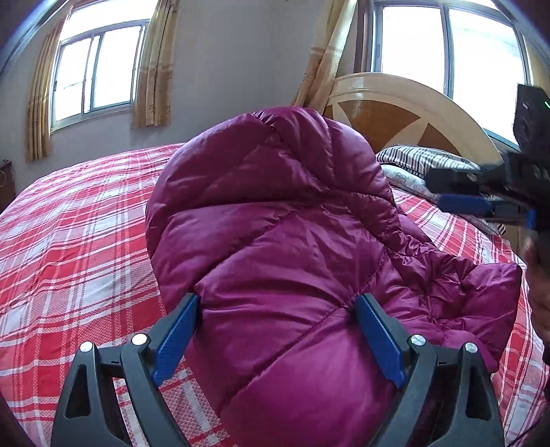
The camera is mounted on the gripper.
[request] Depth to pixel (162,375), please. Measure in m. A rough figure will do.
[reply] 0.06 meters
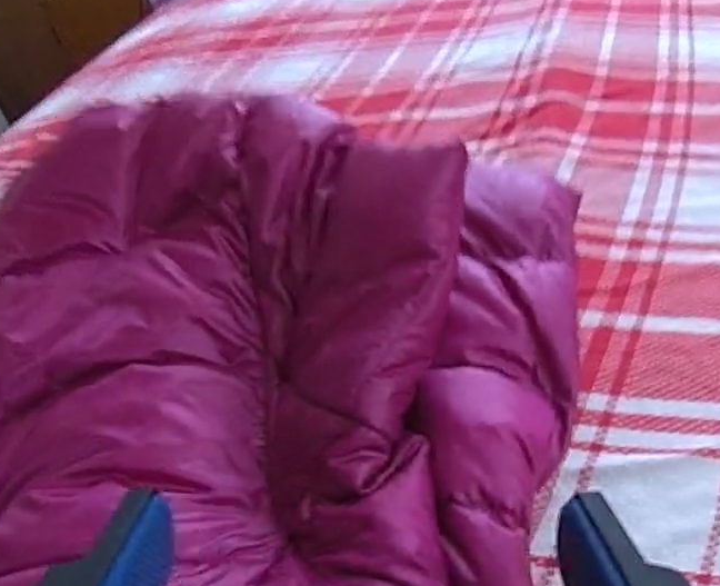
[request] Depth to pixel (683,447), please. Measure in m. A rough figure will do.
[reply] 0.17 meters
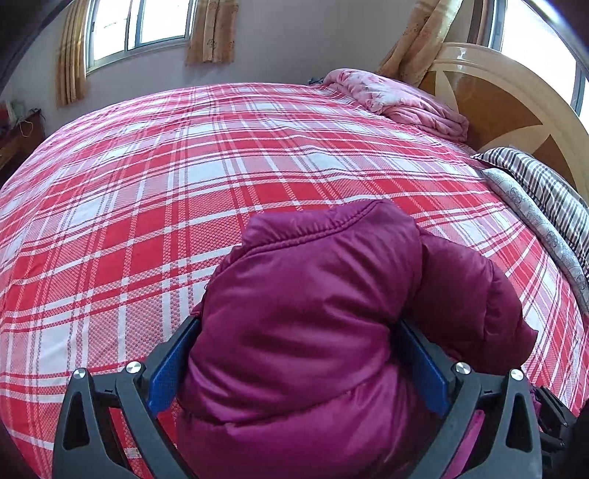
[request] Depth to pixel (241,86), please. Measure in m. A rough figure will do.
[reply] 0.74 meters
